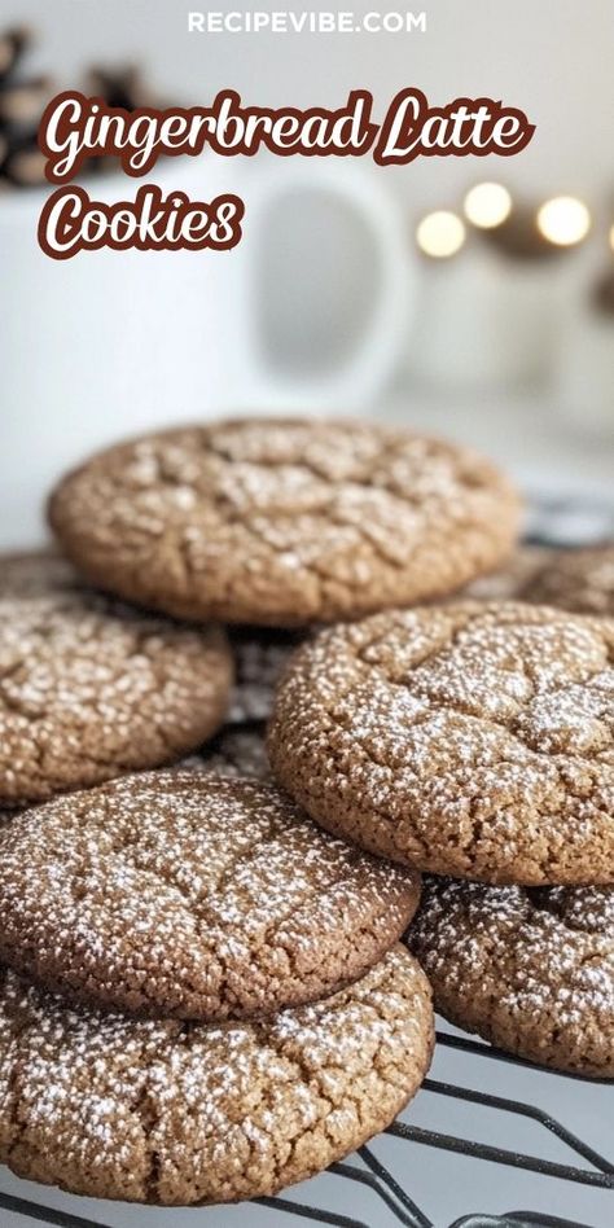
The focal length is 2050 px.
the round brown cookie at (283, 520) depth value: 37.8cm.
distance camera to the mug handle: 47.6cm.
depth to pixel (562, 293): 58.6cm.
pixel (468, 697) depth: 33.7cm.
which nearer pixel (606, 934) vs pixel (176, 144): Pixel (606, 934).
